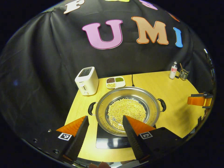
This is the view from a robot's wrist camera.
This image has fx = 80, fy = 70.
<question>Tell me if point column 111, row 58 is nearer to the camera than 10 inches.</question>
<answer>No</answer>
<question>Distance of point column 105, row 71 relative to point column 162, row 90 in inches? A rough figure will do. Number only.</question>
<answer>20</answer>
<question>What depth would a depth sensor at the camera report for point column 52, row 104 in inches? A rough figure will do. Number only.</question>
<answer>18</answer>
<question>depth from camera for point column 105, row 71
[inches] A rough figure will do. Number only.</question>
<answer>26</answer>
<question>Distance from camera to point column 141, row 39: does it exceed 8 inches?</question>
<answer>Yes</answer>
<question>What's the distance from my viewpoint to point column 83, row 87 in inches? A rough figure will do. Number only.</question>
<answer>18</answer>
<question>Length of the straight line joining point column 83, row 87 and point column 141, row 39 in inches? A rough figure will do. Number only.</question>
<answer>23</answer>
<question>From the camera, how far is point column 162, row 90 in inches? A rough figure will do. Number only.</question>
<answer>19</answer>
